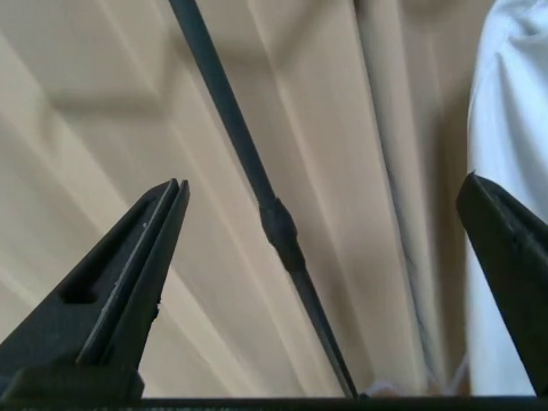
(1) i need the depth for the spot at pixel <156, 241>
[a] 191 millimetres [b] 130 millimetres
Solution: [b]
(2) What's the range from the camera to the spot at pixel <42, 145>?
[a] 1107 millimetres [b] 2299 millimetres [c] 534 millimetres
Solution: [c]
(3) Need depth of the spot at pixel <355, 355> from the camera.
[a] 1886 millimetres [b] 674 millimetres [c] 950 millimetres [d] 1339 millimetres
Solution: [c]
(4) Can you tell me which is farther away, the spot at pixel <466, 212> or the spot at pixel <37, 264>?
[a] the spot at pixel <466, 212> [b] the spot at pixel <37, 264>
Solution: [b]
